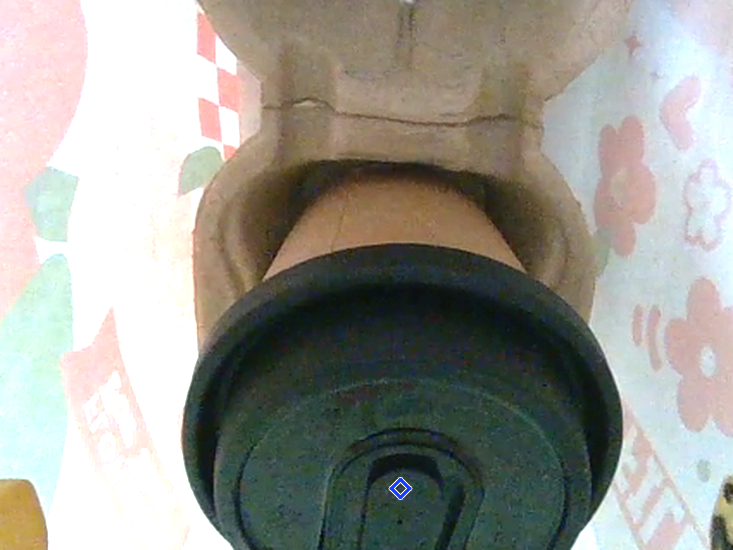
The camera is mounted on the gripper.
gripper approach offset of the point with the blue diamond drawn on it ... 1.0 in
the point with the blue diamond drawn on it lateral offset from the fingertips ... right: 0.2 in
